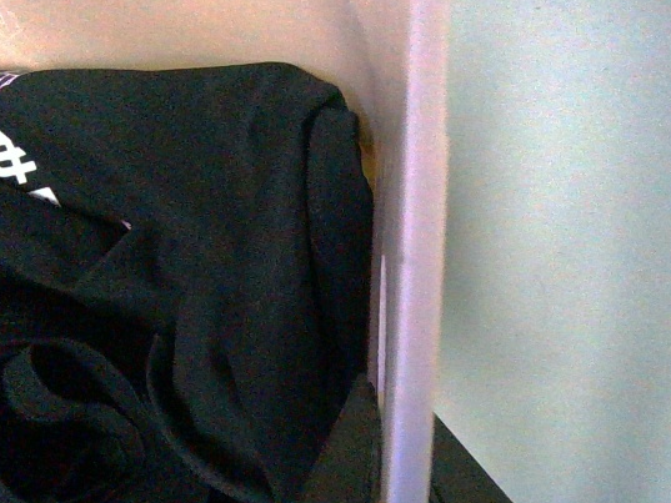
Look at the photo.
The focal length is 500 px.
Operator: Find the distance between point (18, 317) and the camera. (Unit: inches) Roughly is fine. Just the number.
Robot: 8
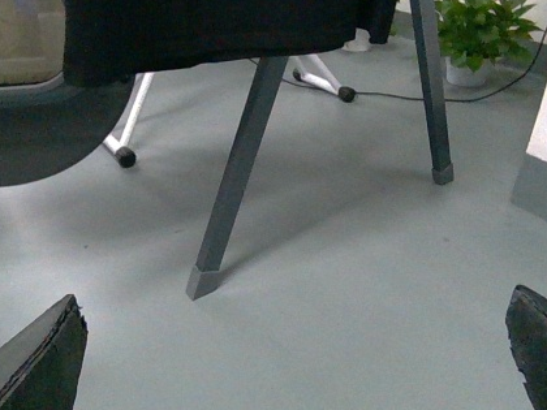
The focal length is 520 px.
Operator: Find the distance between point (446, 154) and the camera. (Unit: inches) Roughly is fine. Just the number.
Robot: 47
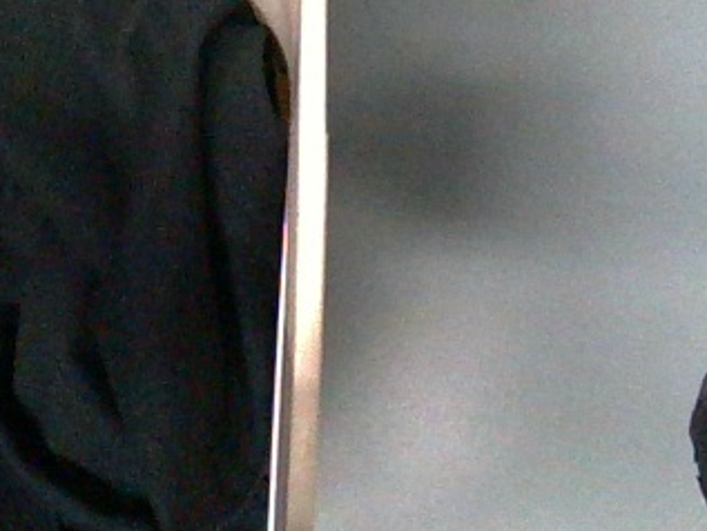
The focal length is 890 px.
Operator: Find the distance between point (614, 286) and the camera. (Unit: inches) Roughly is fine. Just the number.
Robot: 13
